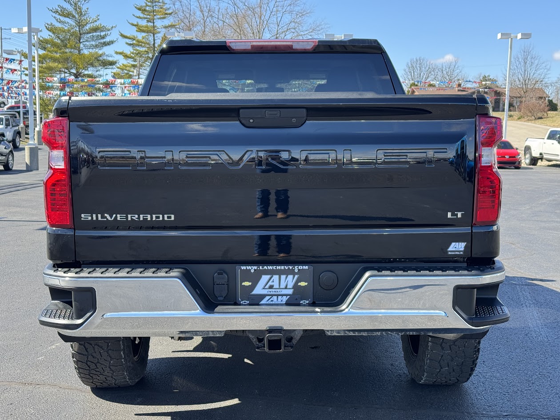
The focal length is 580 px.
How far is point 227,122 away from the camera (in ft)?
9.34

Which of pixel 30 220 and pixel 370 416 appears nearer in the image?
pixel 370 416

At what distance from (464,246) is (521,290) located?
146 inches

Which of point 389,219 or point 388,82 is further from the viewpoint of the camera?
point 388,82

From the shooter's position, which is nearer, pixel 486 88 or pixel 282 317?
pixel 282 317

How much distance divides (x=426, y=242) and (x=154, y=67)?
249 centimetres

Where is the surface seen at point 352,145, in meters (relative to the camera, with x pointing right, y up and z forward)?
(0.36, 0.32, 2.84)

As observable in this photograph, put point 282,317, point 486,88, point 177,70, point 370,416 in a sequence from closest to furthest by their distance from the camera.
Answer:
point 282,317 → point 370,416 → point 177,70 → point 486,88

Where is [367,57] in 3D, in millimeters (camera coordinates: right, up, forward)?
(659, 1148, 4352)

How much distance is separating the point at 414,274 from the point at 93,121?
1.73 m

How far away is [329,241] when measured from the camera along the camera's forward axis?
2910 mm

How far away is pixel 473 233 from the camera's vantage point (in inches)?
114

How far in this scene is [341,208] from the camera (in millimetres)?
2879

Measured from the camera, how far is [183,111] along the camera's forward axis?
2824 mm

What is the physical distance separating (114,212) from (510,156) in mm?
26994

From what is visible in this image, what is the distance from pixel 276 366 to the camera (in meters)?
4.12

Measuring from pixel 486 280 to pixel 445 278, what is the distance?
22 cm

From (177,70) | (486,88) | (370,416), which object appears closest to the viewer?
(370,416)

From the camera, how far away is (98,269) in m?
2.87

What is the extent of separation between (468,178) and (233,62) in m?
2.13

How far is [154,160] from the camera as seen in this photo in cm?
283

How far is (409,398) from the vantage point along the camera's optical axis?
11.8 feet

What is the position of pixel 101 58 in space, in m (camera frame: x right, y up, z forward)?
(-20.93, 17.79, 67.81)
